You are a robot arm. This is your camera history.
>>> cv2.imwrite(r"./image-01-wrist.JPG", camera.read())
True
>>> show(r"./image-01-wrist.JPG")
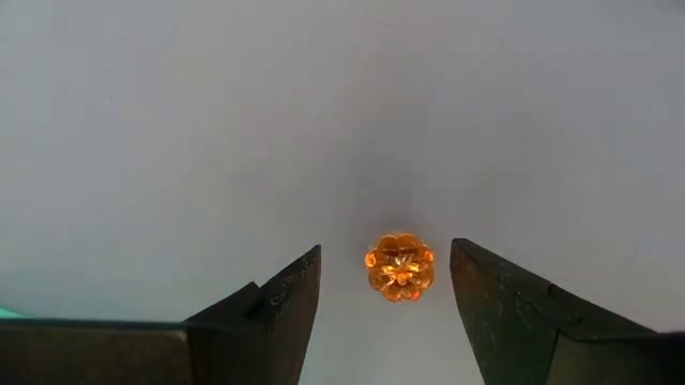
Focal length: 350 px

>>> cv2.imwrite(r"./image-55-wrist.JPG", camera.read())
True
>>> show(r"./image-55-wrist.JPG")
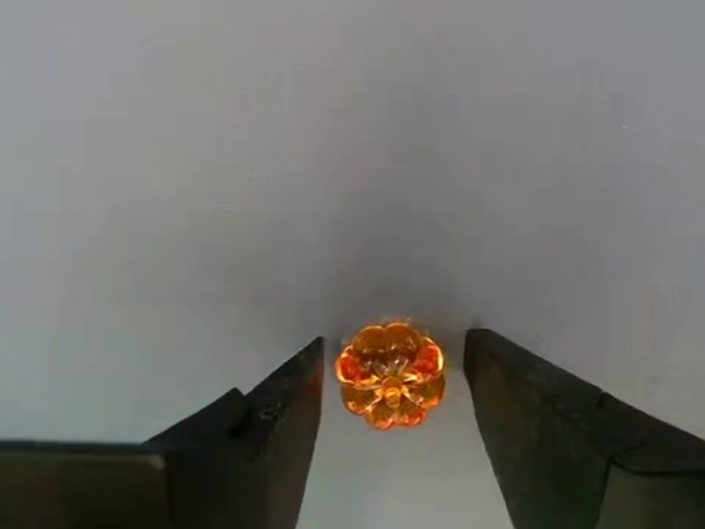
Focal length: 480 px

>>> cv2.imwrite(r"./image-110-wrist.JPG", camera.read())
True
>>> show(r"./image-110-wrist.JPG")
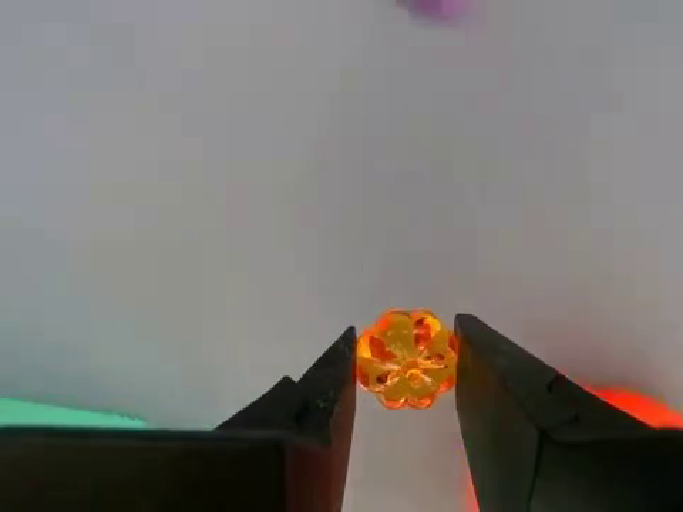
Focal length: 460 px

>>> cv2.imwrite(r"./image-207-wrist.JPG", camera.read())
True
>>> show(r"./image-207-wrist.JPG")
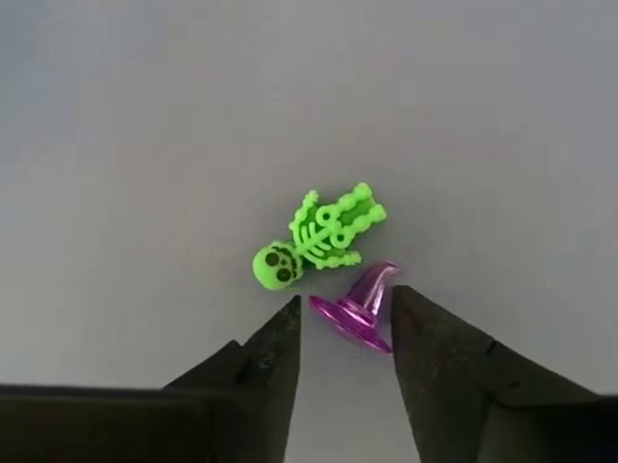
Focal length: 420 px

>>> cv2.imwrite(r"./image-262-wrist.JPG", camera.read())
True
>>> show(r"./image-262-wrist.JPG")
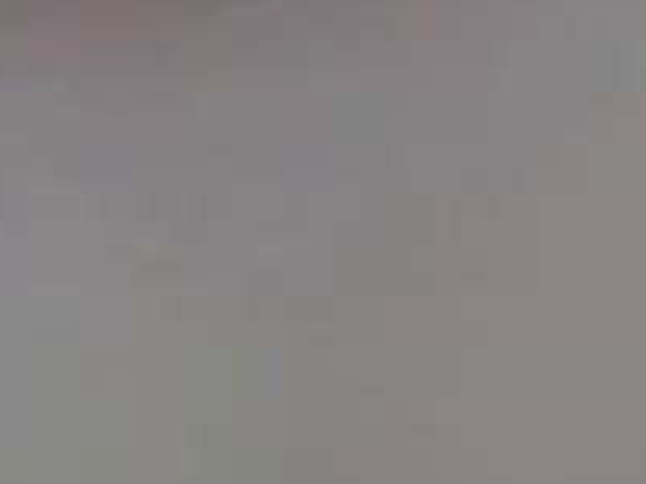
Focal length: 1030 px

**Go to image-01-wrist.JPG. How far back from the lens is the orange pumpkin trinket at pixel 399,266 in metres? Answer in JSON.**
{"estimate_m": 0.116}

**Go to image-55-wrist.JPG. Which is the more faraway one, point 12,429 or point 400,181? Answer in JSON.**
{"estimate": "point 12,429"}

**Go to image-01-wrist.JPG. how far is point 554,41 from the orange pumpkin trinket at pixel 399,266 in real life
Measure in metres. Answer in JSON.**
{"estimate_m": 0.086}

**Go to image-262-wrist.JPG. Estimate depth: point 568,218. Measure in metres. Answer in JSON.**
{"estimate_m": 0.193}

